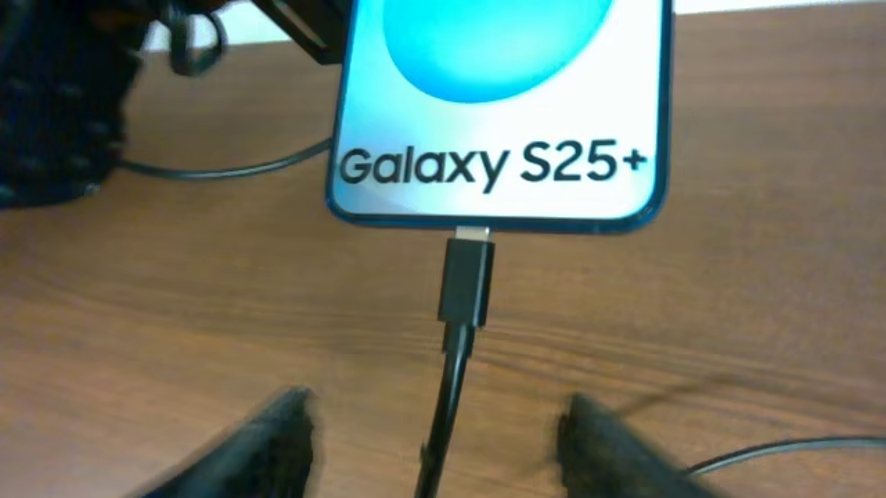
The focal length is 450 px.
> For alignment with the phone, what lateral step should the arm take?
right: 1.4 cm
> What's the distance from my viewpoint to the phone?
approx. 9.6 cm
